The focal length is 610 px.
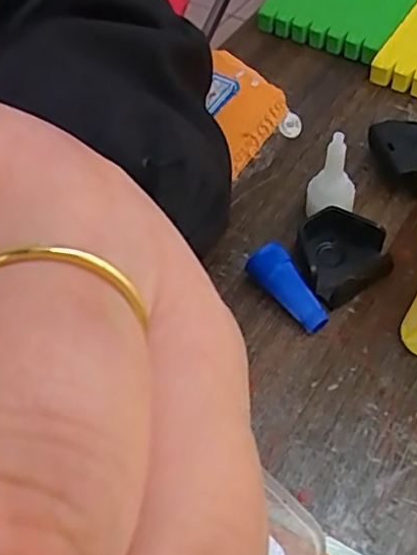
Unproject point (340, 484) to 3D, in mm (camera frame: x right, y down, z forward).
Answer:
(47, 73, 213)

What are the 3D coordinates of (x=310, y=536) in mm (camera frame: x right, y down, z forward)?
(34, 84, 199)

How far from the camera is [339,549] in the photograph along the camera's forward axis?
0.199m

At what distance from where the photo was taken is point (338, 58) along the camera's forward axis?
35.0 centimetres

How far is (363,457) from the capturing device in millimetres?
217

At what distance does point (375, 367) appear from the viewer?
0.236m

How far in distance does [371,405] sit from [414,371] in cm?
2.3

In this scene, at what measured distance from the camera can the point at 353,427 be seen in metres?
0.224

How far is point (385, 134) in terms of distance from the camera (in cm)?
28.3

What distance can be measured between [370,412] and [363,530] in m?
0.042

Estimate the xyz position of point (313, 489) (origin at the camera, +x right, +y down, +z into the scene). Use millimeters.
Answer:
(37, 74, 213)

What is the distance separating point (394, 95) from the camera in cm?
32.9

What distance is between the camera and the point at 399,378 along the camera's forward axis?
233 millimetres

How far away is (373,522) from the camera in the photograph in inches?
8.04
